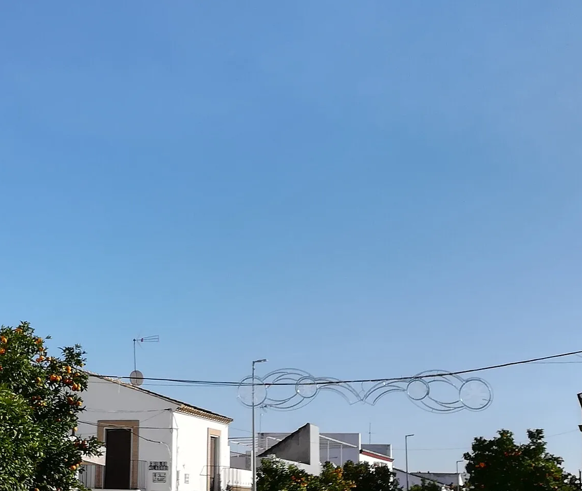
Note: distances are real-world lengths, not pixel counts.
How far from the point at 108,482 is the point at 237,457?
22.6 meters

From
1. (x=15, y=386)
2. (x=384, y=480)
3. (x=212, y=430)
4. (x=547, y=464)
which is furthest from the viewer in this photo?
(x=384, y=480)

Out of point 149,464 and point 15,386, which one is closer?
point 15,386

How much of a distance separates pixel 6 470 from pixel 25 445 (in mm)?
897

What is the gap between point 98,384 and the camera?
43.8 m

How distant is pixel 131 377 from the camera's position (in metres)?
44.4

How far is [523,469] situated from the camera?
127 ft

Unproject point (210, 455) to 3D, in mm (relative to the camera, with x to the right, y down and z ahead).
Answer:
(-3631, 9483, 48104)

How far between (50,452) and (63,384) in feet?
4.13

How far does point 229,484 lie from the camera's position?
163 ft

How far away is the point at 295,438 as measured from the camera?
68772 mm

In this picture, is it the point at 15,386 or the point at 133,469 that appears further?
the point at 133,469

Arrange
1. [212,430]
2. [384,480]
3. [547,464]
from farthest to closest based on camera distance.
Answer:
[384,480]
[212,430]
[547,464]

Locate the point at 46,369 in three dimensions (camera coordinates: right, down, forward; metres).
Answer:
(-4.39, 2.23, 19.18)

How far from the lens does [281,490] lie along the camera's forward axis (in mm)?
51300

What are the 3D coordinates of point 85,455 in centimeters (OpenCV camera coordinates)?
(-415, 425, 2158)

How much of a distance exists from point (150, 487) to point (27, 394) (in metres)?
25.0

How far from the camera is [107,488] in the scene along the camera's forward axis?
42895 millimetres

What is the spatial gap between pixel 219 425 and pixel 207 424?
2.04m

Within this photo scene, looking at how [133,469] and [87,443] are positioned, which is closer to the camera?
[87,443]

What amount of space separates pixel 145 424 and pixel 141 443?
799 millimetres

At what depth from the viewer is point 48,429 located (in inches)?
739

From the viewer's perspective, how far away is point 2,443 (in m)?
14.8
